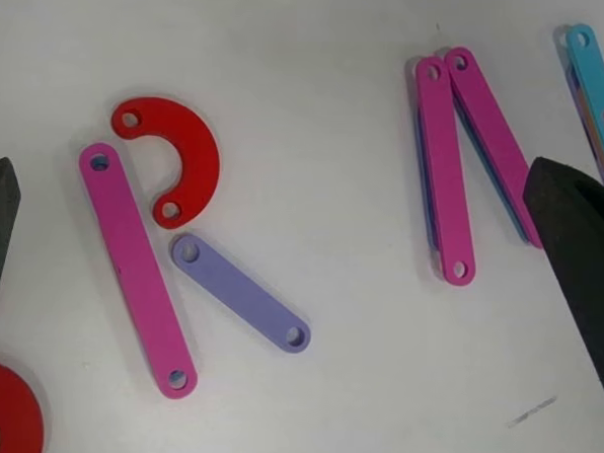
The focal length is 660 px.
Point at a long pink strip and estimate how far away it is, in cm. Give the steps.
Pixel: (432, 73)
Opposite edges: (429, 57), (459, 285)
Span in pixels = √((459 - 429)² + (285 - 57)²) = 230 px
Physical span ≈ 13.1 cm
Distance from the camera = focal length · physical span / span in pixels = 660 · 13.1 / 230 = 37.6 cm
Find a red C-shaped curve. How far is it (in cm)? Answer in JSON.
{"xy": [148, 117], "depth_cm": 33.4}
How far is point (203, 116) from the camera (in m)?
0.35
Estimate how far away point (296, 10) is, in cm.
36.6
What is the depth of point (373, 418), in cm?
35.5
